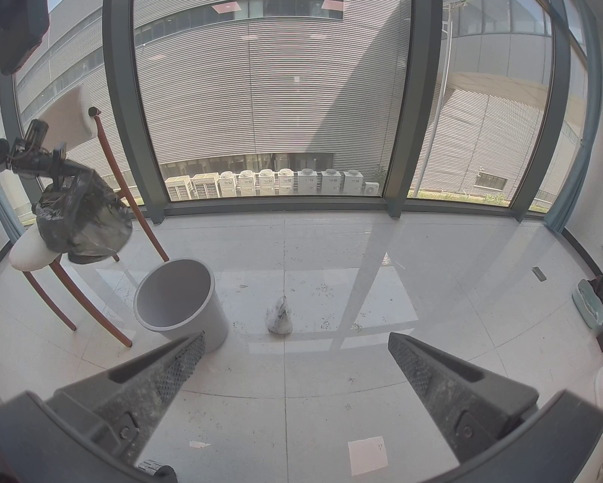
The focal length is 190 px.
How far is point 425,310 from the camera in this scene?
0.642 metres

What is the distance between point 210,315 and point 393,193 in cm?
109.5

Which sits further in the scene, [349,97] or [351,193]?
[351,193]

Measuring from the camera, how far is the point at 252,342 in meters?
0.565

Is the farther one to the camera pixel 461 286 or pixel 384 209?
pixel 384 209

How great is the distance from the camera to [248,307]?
2.151 ft

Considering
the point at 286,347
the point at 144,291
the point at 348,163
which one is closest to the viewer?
the point at 144,291

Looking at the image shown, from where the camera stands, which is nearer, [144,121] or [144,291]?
[144,291]

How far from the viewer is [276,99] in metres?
0.802

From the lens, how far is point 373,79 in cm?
75.3

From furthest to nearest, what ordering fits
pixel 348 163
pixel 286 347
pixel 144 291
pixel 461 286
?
1. pixel 348 163
2. pixel 461 286
3. pixel 286 347
4. pixel 144 291

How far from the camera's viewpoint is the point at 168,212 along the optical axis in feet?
3.379

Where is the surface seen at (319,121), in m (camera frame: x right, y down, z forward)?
(0.091, -0.607, 0.888)

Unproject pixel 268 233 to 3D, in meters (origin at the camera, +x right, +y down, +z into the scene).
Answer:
(-0.167, -0.040, 0.949)

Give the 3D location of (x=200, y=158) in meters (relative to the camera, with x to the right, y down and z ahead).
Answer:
(-0.557, -0.458, 0.945)

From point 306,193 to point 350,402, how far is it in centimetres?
102.2

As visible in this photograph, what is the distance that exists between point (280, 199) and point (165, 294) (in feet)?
2.515

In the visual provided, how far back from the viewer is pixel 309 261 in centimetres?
82.4

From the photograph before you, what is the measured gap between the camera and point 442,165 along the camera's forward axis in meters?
1.041

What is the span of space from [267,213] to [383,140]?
780 mm

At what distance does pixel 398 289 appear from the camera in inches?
28.27

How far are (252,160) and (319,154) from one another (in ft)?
1.203

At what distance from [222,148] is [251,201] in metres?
0.330
